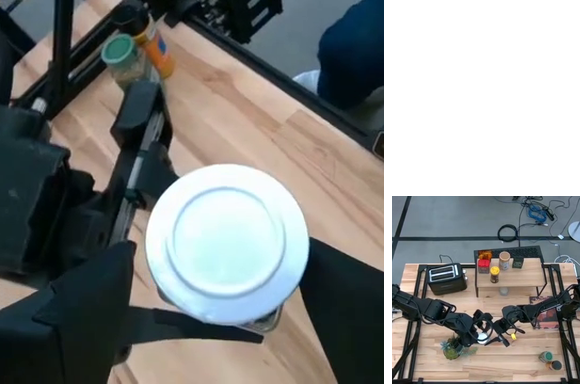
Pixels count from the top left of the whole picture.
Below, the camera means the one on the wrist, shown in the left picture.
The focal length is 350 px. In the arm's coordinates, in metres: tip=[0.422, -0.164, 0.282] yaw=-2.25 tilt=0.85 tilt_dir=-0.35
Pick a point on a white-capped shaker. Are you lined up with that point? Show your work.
White-capped shaker: pixel (227, 244)
Going straight down, the gripper lands at: (219, 255)
Error right in the image ≈ 0.007 m
Error up in the image ≈ -0.002 m
Image right, in the arm's axes = (cos(yaw), sin(yaw)) = (cos(-2.25), sin(-2.25)) = (-0.628, -0.778)
Image up, in the arm's axes = (-sin(yaw), cos(yaw)) = (0.778, -0.628)
Move = error right × image right + error up × image up = 0.007 × (-0.628, -0.778) + (-0.002) × (0.778, -0.628) = (-0.006, -0.004) m
Target = tip + move = (0.422, -0.164) + (-0.006, -0.004) = (0.416, -0.168) m
Length of the move = √((-0.006)² + (-0.004)²) = 0.007 m
Lined up (within 0.02 m)? 0.007 < 0.02, so yes
